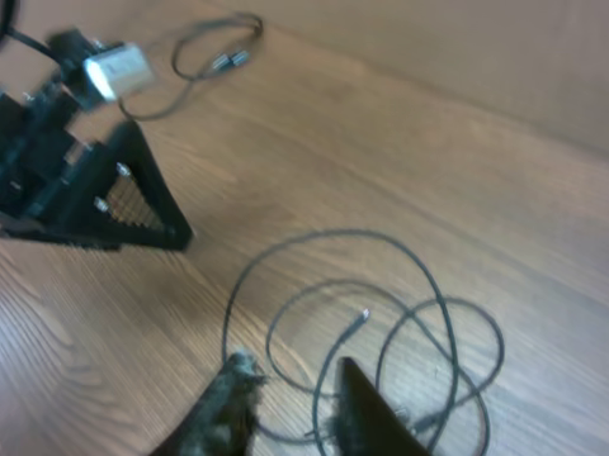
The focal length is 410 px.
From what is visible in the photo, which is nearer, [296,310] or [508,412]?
[508,412]

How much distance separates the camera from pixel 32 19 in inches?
35.02

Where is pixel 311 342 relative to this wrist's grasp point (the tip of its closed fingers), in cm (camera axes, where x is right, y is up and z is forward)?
(0.8, -8.4, 33.1)

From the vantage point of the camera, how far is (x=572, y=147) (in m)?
0.463

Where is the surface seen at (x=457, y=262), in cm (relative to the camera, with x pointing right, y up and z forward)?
(16.0, -3.6, 43.1)

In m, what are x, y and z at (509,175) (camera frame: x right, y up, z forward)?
(0.231, 0.059, 0.464)

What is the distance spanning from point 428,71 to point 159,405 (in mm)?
532

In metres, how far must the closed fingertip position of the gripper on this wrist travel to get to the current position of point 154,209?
0.173

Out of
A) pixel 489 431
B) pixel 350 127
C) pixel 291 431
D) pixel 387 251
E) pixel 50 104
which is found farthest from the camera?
pixel 350 127

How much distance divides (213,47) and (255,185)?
312 millimetres

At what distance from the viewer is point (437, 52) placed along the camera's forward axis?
57.5 centimetres

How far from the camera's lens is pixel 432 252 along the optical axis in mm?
442

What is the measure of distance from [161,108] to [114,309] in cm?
33.0

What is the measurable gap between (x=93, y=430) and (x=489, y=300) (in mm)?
432

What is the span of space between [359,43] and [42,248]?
0.548 metres

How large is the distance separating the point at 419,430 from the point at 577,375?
14.7 cm

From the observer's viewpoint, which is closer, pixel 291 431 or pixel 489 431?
pixel 489 431

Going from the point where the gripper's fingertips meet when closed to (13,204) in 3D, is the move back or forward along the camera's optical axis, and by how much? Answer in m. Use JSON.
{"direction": "forward", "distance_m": 0.106}

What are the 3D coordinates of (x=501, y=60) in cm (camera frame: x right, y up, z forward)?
(26.1, 22.3, 54.2)

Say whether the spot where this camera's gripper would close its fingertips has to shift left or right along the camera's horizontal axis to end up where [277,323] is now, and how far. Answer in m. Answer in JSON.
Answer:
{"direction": "left", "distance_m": 0.028}

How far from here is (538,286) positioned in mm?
402

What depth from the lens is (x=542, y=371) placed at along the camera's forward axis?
1.207 feet

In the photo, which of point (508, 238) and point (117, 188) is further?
point (508, 238)

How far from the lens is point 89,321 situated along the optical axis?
49.8 cm

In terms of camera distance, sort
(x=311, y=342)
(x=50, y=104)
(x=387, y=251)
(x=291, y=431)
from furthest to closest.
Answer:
(x=387, y=251) → (x=311, y=342) → (x=291, y=431) → (x=50, y=104)

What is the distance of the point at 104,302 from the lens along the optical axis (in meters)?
0.505

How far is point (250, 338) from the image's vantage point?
442 millimetres
